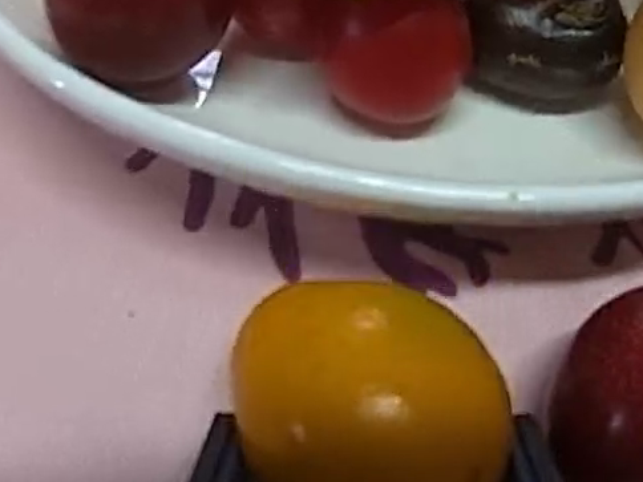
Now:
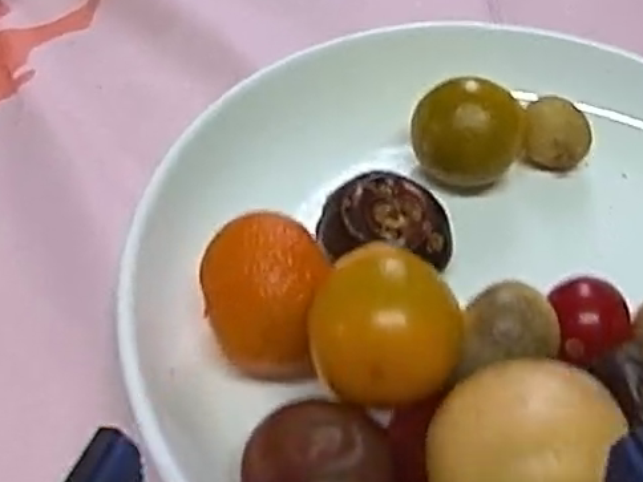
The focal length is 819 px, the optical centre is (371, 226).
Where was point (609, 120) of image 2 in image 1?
out of view
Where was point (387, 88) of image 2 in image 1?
out of view
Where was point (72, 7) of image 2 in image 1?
out of view
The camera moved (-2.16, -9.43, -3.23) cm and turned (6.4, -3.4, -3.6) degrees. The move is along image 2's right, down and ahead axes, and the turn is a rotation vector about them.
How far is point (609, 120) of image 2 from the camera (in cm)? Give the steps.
Match in image 1: out of view, so can't triangulate
Depth ~ 31.7 cm
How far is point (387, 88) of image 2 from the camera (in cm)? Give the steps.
Match in image 1: out of view, so can't triangulate
Depth ~ 30.7 cm
